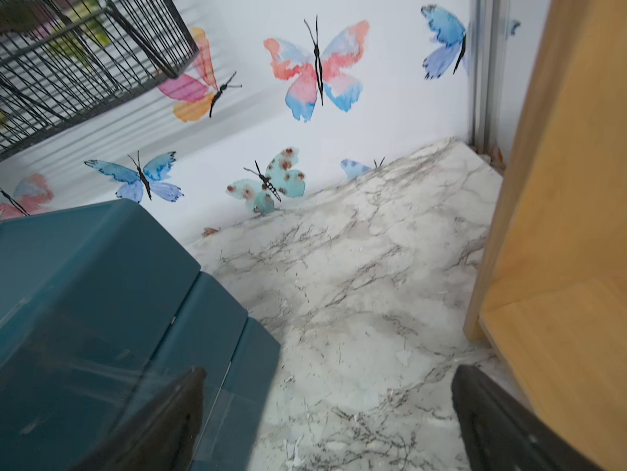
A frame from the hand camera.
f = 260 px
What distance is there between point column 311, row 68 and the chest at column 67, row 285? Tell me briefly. About 37.4cm.
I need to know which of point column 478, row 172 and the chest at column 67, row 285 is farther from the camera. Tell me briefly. Point column 478, row 172, I'd say.
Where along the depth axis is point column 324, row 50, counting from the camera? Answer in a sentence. I'd say 37.4cm.
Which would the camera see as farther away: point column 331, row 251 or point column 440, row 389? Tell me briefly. Point column 331, row 251.
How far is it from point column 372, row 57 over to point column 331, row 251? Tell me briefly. ~27.2cm
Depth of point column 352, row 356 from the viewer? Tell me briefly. About 28.4cm.
